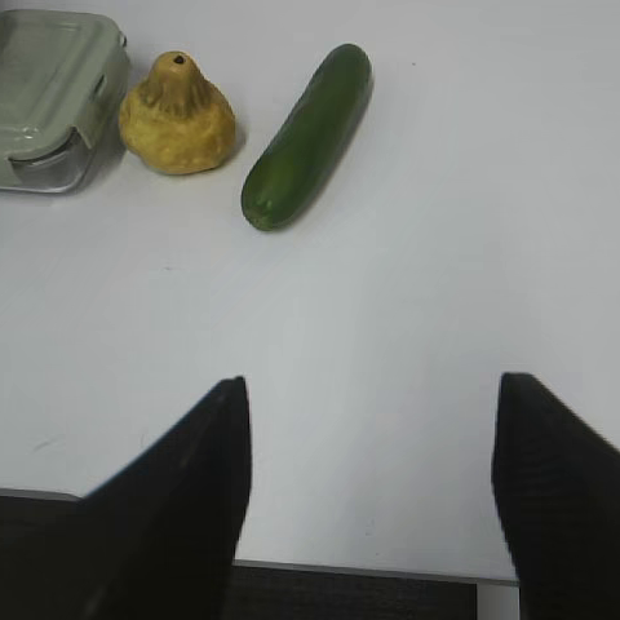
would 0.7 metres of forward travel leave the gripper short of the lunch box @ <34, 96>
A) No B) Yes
A
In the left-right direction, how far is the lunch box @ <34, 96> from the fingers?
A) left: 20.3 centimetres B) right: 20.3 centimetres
A
